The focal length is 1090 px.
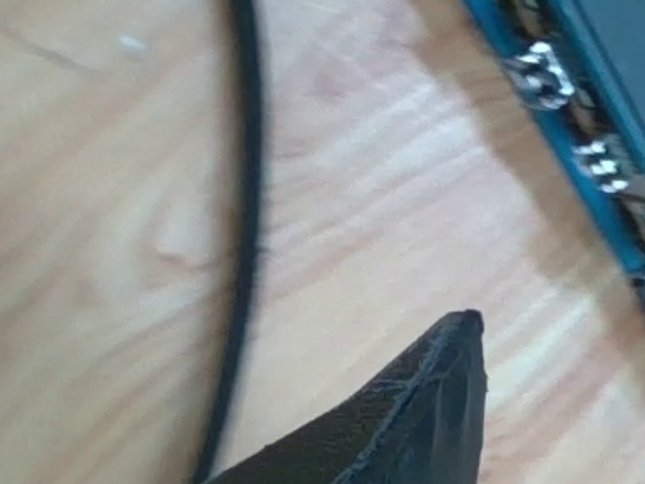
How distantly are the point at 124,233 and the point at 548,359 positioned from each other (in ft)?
0.384

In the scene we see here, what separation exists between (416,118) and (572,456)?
11.0 cm

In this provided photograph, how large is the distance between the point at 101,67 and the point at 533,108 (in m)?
0.102

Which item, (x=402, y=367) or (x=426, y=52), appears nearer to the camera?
(x=402, y=367)

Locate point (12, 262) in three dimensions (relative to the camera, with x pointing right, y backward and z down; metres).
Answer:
(-0.060, -0.247, 0.004)

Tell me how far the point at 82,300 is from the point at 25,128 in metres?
0.038

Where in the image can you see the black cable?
[250,99]

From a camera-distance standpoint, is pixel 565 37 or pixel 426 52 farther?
pixel 426 52

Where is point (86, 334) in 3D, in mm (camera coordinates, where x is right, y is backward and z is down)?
(-47, -256, 19)

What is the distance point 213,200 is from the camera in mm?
259

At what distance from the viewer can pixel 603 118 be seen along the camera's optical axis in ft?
0.828

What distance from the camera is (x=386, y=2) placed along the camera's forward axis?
0.263 meters

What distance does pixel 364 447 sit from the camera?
9.9 centimetres

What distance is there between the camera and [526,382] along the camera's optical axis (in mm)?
298

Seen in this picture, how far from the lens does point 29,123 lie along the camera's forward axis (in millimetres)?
243

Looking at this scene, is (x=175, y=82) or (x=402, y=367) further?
(x=175, y=82)

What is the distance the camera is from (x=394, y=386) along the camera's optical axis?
116mm

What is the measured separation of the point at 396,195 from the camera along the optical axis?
0.274 metres
